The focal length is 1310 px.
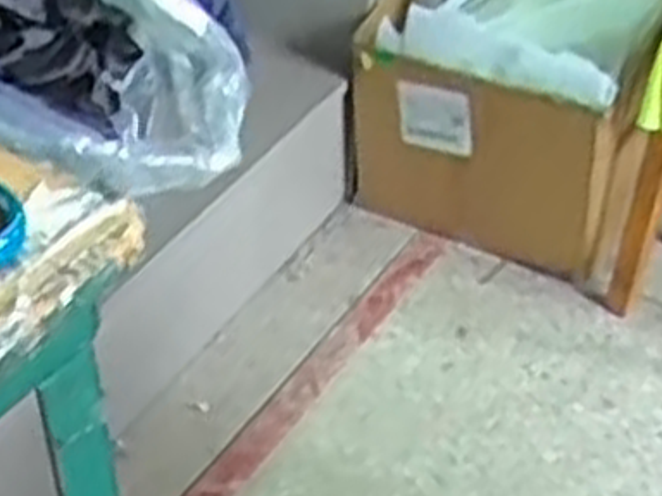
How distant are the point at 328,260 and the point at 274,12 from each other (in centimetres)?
34.3

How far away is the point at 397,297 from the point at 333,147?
237 millimetres

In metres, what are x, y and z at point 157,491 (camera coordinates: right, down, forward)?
(-0.188, 0.265, 1.411)

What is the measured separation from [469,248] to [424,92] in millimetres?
253

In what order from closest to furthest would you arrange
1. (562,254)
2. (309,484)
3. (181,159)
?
(181,159) → (309,484) → (562,254)

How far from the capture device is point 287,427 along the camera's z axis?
58.88 inches

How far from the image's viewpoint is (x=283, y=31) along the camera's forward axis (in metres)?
1.779

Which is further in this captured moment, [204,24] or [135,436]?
[135,436]

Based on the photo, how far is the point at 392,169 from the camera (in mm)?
1787

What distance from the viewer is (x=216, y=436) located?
1.445 m

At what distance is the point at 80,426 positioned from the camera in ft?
1.847

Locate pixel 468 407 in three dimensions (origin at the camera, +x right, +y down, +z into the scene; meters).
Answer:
(0.161, 0.187, 1.528)

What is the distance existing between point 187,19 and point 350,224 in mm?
592

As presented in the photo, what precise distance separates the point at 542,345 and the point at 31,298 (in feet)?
3.966

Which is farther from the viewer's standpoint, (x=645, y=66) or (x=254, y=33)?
(x=254, y=33)

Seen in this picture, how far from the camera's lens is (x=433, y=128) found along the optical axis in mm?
1690

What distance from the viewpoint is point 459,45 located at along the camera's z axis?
1.602 metres

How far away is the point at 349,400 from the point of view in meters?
1.539

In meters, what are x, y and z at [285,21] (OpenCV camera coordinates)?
(-0.062, -0.305, 1.772)

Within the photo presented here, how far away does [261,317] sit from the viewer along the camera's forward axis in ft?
5.504

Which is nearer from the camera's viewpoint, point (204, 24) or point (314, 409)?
point (204, 24)

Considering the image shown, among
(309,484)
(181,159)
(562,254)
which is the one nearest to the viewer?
(181,159)

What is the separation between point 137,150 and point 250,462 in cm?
40.6
